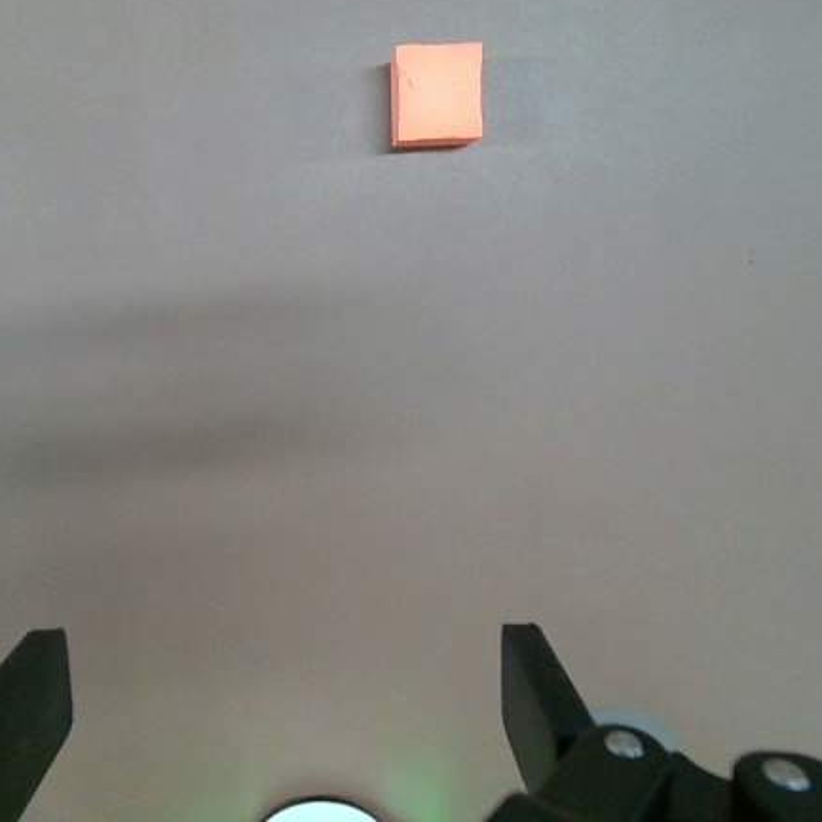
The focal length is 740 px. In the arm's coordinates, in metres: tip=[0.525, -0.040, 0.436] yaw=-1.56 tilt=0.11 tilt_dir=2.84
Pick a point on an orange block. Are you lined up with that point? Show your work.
Orange block: pixel (433, 76)
Going straight down, the gripper lands at: (334, 324)
Gap right in the image: about 0.073 m
Gap up in the image: about 0.180 m
Image right, in the arm's axes = (cos(yaw), sin(yaw)) = (cos(-1.56), sin(-1.56)) = (0.011, -1.000)
Image up, in the arm's axes = (-sin(yaw), cos(yaw)) = (1.000, 0.011)
Move = gap right * image right + gap up * image up = 0.073 * (0.011, -1.000) + 0.180 * (1.000, 0.011) = (0.181, -0.071) m
Target = tip + move = (0.525, -0.040) + (0.181, -0.071) = (0.706, -0.111) m
Distance to move = sqrt(0.181^2 + (-0.071)^2) = 0.194 m
Lined up (within 0.02 m)? 0.194 >= 0.02, so no
